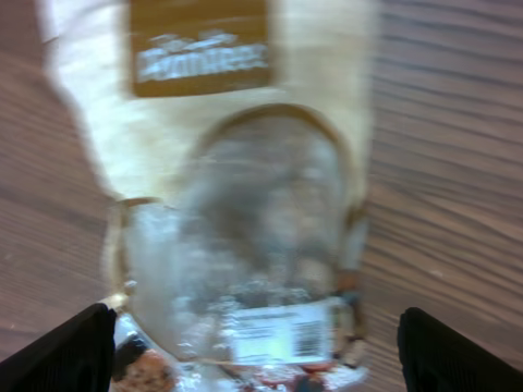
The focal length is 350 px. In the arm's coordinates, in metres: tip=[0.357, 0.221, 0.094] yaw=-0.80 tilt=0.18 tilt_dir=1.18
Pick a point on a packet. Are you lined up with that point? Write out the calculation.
Packet: at (214, 88)
Where the gripper would land: (279, 212)
Offset right in the picture ≈ -0.029 m
Offset up in the picture ≈ 0.063 m
Picture right, in the arm's axes = (cos(yaw), sin(yaw)) = (cos(-0.80), sin(-0.80)) = (0.697, -0.717)
Picture up, in the arm's axes = (-sin(yaw), cos(yaw)) = (0.717, 0.697)
Move = offset right × picture right + offset up × picture up = -0.029 × (0.697, -0.717) + 0.063 × (0.717, 0.697) = (0.025, 0.065) m
Goal = tip + move = (0.357, 0.221) + (0.025, 0.065) = (0.382, 0.286) m
Length of the move = √(0.025² + 0.065²) = 0.070 m
Lined up (within 0.02 m)? 0.070 ≥ 0.02, so no
